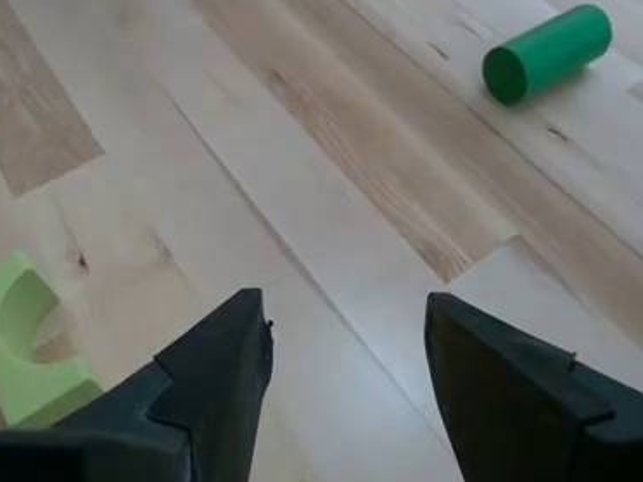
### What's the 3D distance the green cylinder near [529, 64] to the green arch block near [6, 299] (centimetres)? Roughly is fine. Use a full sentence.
The straight-line distance between the green cylinder near [529, 64] and the green arch block near [6, 299] is 25 centimetres.

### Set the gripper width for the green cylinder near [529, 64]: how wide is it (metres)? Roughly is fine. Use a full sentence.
The width across the green cylinder near [529, 64] works out to 0.03 metres.

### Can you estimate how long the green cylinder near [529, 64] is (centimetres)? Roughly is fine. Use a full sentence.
Tip to tip, the green cylinder near [529, 64] measures about 7 centimetres.

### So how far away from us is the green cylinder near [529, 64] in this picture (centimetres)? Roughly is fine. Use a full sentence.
From the viewpoint of this photo, the green cylinder near [529, 64] is 26 centimetres away.

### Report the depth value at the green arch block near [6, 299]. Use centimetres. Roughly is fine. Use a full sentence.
The distance from the camera to the green arch block near [6, 299] is 20 centimetres.

